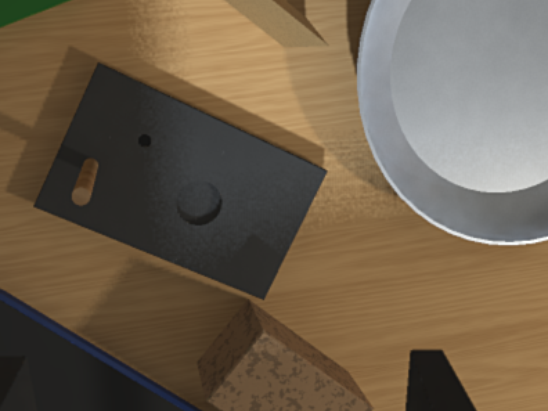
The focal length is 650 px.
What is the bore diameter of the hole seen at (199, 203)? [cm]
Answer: approx. 2.1 cm
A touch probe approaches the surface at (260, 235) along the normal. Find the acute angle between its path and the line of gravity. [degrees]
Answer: approx. 0°
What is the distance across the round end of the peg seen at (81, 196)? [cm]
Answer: approx. 0.6 cm
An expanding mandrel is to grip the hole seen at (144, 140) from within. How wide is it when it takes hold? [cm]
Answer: approx. 0.6 cm
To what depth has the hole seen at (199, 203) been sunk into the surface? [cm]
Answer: approx. 0.3 cm
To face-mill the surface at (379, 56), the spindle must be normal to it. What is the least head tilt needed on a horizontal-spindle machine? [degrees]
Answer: approx. 58°
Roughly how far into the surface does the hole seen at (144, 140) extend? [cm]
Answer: approx. 0.4 cm
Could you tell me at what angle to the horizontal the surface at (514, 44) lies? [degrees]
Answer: approx. 0°
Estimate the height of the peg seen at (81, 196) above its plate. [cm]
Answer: approx. 6.4 cm
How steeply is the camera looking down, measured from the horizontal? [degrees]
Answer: approx. 71°
